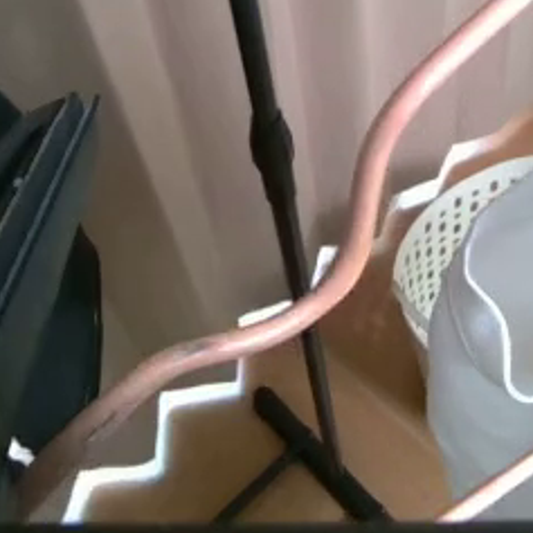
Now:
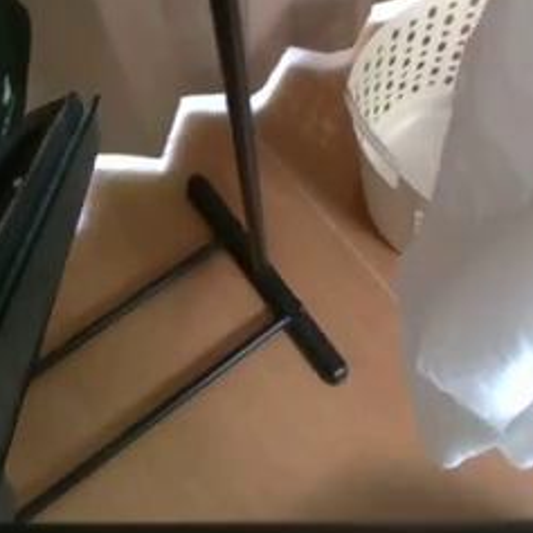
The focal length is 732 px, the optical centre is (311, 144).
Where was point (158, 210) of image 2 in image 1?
[228, 427]
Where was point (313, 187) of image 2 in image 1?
[374, 384]
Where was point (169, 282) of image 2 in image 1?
[247, 500]
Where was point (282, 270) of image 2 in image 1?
[358, 474]
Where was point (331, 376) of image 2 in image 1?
out of view
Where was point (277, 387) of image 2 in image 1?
out of view
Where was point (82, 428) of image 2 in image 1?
out of view
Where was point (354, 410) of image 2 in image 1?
out of view
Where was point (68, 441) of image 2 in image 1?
out of view
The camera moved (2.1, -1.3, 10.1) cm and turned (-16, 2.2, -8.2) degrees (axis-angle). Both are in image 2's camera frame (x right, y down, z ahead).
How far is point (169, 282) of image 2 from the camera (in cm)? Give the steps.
Same point in image 1: (247, 500)
Lens distortion: small
Corrected for the turn = (247, 500) rotated by (16, -2.2, 8.2) degrees = (193, 261)
Shift in x = 193 − 169 = 24 px
Pixels from centre = 193 − 311 = -118 px
Depth = (focal length × move right − pixels from centre × move ahead) ÷ shift = (732 × 2.1 − (-118) × 10.1) ÷ 24 = (1537.2 − (-1191.8)) ÷ 24 = 2729 ÷ 24 = 113.7 cm
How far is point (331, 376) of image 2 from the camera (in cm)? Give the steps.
Same point in image 1: out of view, so can't triangulate
Depth by eye ≈ 108.3 cm
